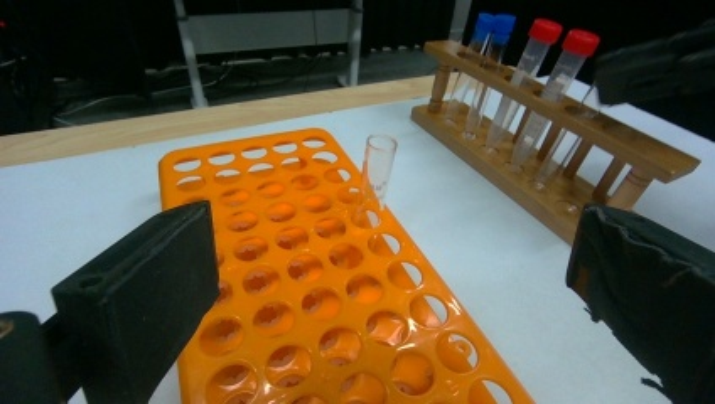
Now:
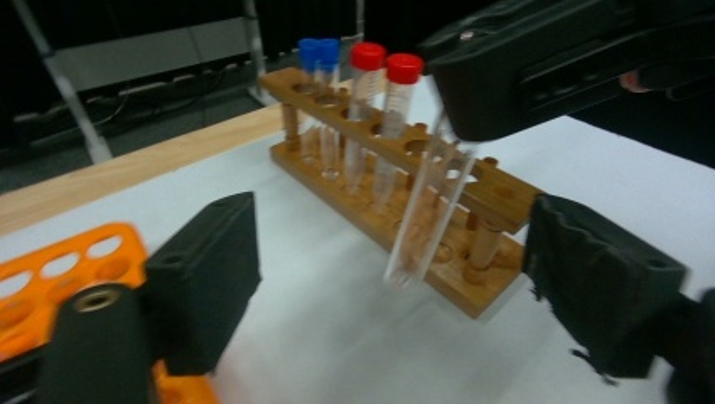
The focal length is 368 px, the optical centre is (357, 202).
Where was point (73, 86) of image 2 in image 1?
[194, 49]
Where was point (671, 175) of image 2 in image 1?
out of view
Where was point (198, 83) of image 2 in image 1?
[293, 64]
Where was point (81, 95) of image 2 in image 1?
[198, 58]
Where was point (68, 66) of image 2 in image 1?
[194, 31]
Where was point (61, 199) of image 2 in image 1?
[236, 120]
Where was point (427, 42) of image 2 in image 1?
moved
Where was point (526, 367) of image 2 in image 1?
hidden
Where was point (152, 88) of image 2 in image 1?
[252, 63]
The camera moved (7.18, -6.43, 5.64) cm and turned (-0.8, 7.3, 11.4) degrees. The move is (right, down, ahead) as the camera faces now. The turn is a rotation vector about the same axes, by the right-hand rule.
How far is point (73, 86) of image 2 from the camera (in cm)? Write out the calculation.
In image 1: (194, 49)
Lens distortion: small
With the camera's turn undone = (194, 49) rotated by (0.8, -7.3, -11.4) degrees = (103, 74)
Disparity in x = 103 − 73 = 30 px
Pixels from centre = 103 − 357 = -254 px
Depth = (focal length × move right − pixels from centre × move ahead) ÷ disparity = (368 × 7.18 − (-254) × 5.64) ÷ 30 = (2642.24 − (-1432.56)) ÷ 30 = 4074.8 ÷ 30 = 135.8 cm
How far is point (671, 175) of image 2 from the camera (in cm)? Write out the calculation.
In image 1: out of view, so can't triangulate
Depth by eye ≈ 35.1 cm
